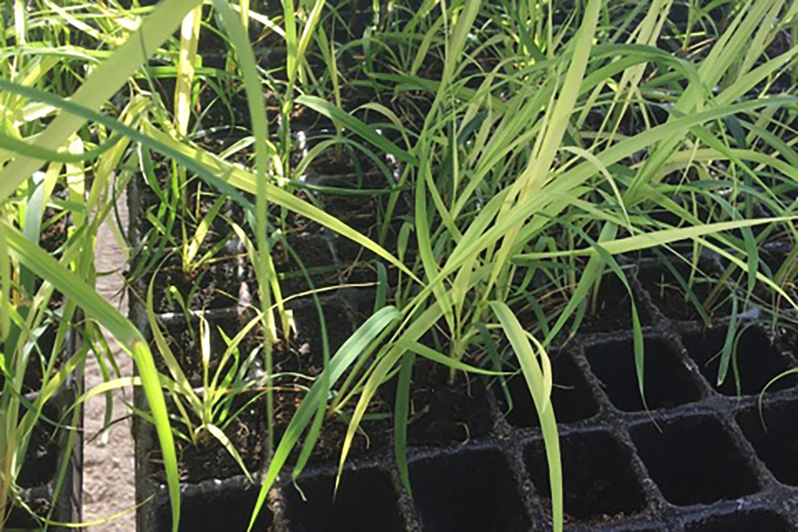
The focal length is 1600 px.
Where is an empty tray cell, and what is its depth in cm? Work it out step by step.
Position in the image: (693, 460)
Endpoints: (631, 431), (757, 487)
Size in pixels = sqrt((757 - 631)**2 + (487 - 431)**2) = 138 px
Physical size ~ 4.6 cm
Distance = focal length * physical size / size in pixels = 1600 * 4.6 / 138 = 53.3 cm
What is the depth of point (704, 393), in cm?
54.2
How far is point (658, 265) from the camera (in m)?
0.588
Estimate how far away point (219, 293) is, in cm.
56.7
